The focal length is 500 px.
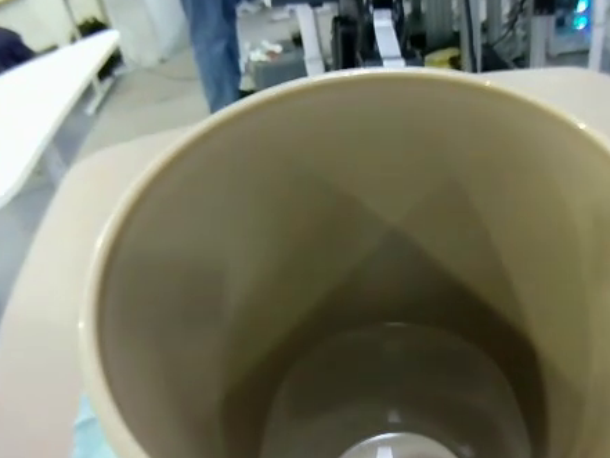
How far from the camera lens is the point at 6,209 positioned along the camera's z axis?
2278mm

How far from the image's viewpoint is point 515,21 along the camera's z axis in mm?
2033

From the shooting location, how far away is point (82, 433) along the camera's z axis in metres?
0.255

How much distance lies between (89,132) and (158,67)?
2.719 feet

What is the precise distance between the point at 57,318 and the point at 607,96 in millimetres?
523

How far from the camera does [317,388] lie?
0.503 feet

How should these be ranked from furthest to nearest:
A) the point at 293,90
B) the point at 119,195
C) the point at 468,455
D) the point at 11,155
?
the point at 11,155, the point at 119,195, the point at 468,455, the point at 293,90

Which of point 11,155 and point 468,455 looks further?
point 11,155

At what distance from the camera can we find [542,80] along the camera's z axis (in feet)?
1.508

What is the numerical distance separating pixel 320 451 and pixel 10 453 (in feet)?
0.734

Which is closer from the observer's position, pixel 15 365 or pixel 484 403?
pixel 484 403

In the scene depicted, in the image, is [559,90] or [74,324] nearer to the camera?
[74,324]

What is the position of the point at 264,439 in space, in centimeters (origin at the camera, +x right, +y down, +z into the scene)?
(-1.3, 6.3, 14.4)

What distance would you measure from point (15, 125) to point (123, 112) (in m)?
2.352

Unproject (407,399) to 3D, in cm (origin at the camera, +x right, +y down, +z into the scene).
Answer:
(3.2, 5.4, 15.0)

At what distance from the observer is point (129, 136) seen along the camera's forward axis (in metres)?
2.621

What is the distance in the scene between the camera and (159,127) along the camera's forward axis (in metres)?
2.606

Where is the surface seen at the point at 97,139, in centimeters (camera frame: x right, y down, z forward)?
(-119.1, -52.4, 269.4)

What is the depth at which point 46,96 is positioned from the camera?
755 millimetres

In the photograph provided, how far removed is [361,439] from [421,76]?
111 millimetres

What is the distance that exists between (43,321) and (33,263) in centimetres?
7.7

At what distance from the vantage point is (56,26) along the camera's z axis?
315.5 centimetres

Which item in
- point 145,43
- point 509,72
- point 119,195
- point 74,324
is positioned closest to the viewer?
point 74,324
